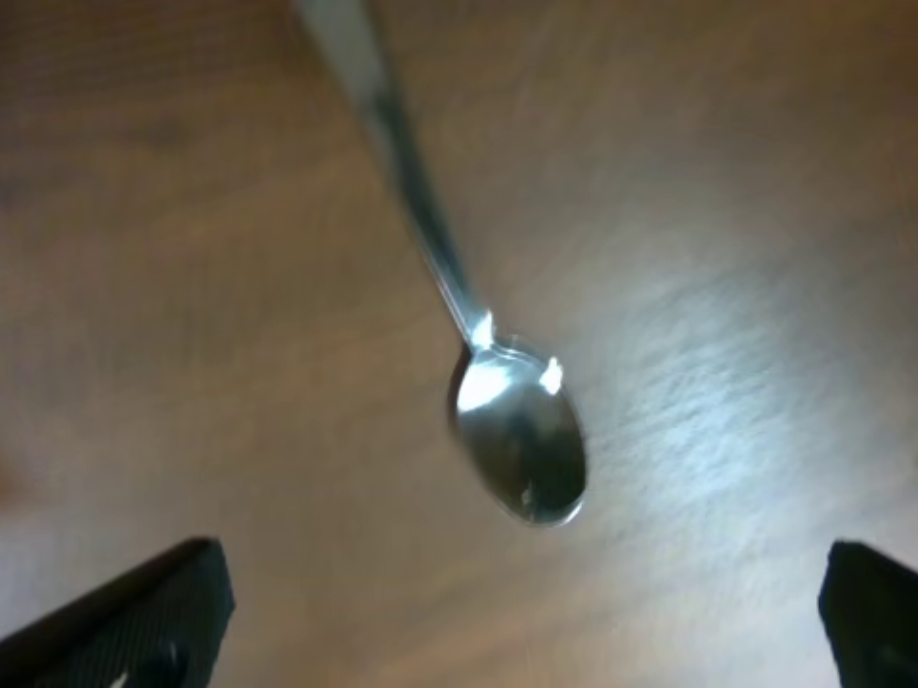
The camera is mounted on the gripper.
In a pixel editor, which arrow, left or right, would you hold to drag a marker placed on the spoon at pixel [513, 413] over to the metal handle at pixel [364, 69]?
left
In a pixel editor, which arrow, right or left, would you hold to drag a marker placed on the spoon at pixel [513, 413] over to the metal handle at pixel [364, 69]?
left
